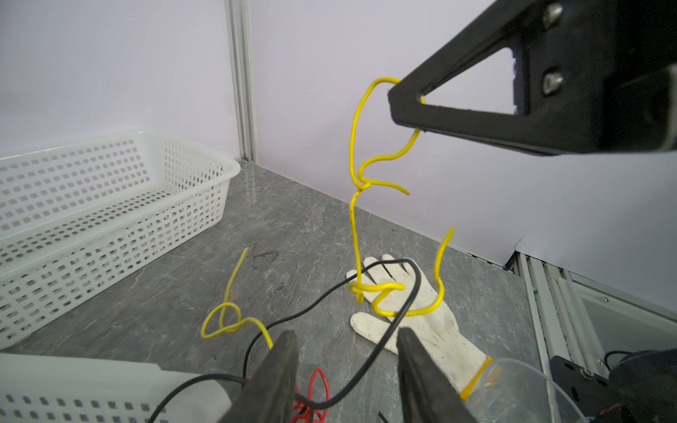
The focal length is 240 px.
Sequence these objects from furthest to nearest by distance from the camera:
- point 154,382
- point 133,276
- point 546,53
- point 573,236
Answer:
point 573,236, point 133,276, point 154,382, point 546,53

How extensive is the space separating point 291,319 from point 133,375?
0.176m

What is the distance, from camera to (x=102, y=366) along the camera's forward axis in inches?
6.22

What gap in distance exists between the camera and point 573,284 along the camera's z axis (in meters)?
0.441

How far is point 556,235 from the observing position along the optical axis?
0.459 meters

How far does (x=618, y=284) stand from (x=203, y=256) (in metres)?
0.748

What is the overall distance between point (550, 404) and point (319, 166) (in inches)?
21.97

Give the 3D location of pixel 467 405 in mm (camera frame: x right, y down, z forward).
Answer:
(115, 171, 220)

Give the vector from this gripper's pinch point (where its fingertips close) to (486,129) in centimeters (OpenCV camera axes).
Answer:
(5.9, -8.1, 0.3)

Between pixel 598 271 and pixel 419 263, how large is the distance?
35.2 cm

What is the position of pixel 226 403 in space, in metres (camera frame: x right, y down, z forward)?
(-0.074, 0.117, 0.151)

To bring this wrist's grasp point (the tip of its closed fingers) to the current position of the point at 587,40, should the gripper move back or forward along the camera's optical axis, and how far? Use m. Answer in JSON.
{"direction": "back", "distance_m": 0.019}

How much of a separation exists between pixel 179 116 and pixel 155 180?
0.471 ft

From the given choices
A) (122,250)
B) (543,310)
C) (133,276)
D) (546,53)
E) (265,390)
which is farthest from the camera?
(543,310)

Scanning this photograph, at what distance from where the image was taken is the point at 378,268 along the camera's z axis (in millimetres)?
400

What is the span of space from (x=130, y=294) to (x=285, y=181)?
1.181 feet

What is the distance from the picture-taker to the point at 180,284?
0.332 m

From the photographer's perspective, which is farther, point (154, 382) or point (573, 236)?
point (573, 236)

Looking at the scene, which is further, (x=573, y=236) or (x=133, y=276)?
(x=573, y=236)

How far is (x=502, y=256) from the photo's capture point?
0.521 metres

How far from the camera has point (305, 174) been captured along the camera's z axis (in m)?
0.667

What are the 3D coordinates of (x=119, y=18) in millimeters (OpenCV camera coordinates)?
(-371, -293, 392)

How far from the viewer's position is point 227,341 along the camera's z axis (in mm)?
282

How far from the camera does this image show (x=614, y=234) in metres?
0.420

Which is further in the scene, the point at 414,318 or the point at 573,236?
the point at 573,236

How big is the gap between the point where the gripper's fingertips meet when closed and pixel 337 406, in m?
0.208

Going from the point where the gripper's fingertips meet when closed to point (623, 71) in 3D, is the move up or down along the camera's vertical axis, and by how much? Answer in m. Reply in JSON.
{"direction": "up", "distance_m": 0.089}
